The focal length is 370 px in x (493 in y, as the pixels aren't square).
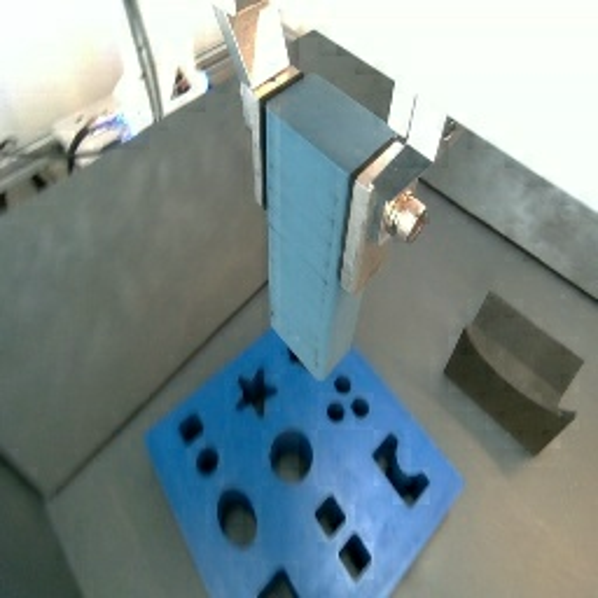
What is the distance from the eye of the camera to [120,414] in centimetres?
42.1

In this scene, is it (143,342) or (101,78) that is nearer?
(143,342)

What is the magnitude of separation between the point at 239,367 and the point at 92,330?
0.168 m

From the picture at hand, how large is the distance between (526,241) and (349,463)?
411mm

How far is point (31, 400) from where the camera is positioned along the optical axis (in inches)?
14.72

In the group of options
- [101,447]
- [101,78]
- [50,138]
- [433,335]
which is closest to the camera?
[101,447]

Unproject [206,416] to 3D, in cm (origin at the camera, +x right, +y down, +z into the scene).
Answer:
(-8.9, 9.0, 38.0)

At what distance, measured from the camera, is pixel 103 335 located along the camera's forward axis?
41.3 cm

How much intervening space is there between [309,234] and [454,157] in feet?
1.864

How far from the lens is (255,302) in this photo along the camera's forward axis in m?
0.517

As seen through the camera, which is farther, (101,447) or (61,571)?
(101,447)

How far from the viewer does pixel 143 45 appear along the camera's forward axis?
1.736ft

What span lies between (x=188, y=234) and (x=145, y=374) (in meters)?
0.139

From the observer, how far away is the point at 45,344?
0.381 metres

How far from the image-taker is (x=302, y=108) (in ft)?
0.410

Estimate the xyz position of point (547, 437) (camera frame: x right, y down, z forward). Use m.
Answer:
(0.272, 0.109, 0.385)

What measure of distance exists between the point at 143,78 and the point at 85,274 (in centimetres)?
28.2

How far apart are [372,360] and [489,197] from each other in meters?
0.303

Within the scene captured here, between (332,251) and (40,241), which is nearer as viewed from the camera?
(332,251)

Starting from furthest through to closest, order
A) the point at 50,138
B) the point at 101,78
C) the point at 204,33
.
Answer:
the point at 204,33, the point at 101,78, the point at 50,138

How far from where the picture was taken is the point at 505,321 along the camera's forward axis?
47.2cm

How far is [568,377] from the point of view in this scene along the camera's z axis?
0.437 m

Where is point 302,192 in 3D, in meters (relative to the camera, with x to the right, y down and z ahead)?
(0.004, -0.029, 0.128)
